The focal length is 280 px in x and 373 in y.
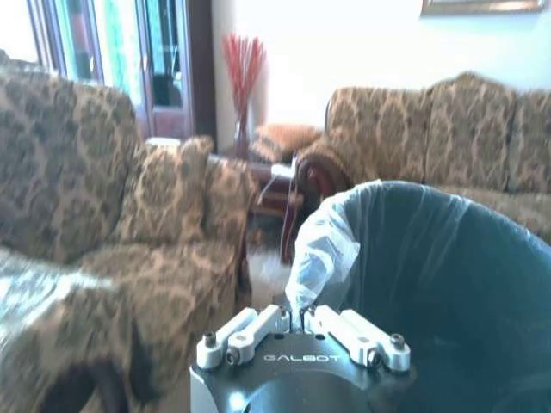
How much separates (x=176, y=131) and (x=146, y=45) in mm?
586

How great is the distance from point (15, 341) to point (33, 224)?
687 mm

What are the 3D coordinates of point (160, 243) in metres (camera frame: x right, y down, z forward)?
(-0.525, 0.116, 1.226)

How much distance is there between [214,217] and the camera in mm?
1326

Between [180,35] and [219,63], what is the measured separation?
467mm

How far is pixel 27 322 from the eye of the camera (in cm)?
51.2

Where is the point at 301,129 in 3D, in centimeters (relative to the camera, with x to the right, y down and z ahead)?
(17.9, -48.2, 225.5)

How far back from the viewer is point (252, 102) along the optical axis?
8.731ft

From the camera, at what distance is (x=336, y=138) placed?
5.985ft

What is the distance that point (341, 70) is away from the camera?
2.40 m

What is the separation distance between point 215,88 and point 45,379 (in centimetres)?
250.5

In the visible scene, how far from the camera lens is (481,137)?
1.96m

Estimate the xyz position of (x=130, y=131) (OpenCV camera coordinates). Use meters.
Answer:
(-0.784, -0.307, 1.459)

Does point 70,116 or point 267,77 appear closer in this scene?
point 70,116

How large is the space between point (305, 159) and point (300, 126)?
616 mm

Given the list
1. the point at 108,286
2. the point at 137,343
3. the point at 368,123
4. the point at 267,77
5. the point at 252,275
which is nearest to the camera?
the point at 108,286

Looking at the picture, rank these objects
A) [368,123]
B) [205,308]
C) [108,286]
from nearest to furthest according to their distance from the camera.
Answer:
[108,286] → [205,308] → [368,123]

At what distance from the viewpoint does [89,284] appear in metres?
0.60

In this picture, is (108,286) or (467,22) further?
(467,22)

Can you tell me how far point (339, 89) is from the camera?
86.52 inches

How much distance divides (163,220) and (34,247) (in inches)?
17.45

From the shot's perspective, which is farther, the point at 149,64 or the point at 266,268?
the point at 149,64

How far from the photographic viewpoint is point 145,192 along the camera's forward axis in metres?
1.28
